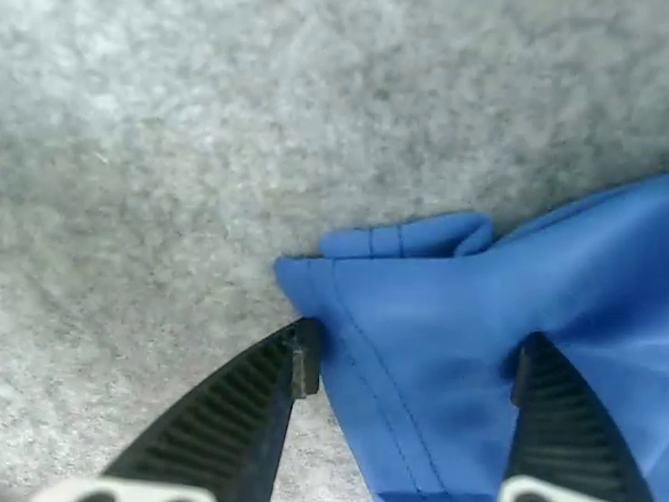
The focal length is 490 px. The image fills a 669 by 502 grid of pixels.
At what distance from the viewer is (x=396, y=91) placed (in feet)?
0.292

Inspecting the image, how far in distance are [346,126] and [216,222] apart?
37 millimetres

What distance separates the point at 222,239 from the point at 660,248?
0.287 feet

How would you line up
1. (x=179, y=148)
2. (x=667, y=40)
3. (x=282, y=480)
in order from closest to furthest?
1. (x=667, y=40)
2. (x=179, y=148)
3. (x=282, y=480)

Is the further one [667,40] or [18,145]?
[18,145]

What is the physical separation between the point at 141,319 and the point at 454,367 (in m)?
0.079

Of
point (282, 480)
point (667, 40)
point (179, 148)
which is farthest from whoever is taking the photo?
point (282, 480)

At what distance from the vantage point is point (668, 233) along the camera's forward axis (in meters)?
0.088

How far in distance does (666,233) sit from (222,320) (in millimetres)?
98

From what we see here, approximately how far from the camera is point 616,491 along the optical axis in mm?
74

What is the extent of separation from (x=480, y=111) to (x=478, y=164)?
1.0cm

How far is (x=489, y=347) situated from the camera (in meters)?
0.108

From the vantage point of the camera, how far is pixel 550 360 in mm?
101

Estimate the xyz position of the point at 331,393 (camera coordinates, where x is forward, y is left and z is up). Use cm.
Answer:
(12.6, 0.1, -3.6)

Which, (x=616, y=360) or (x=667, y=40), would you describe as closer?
(x=667, y=40)

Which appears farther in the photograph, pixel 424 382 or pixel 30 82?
pixel 424 382

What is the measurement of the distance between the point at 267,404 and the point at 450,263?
1.80 inches

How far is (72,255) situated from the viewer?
0.120 meters

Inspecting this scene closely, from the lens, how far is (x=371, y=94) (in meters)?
0.090

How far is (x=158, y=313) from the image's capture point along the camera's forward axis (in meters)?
0.127

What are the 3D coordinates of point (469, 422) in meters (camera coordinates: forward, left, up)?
(0.122, -0.033, -0.043)

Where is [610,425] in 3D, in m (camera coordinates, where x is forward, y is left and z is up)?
(0.085, -0.048, -0.030)

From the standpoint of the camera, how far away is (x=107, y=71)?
0.308ft
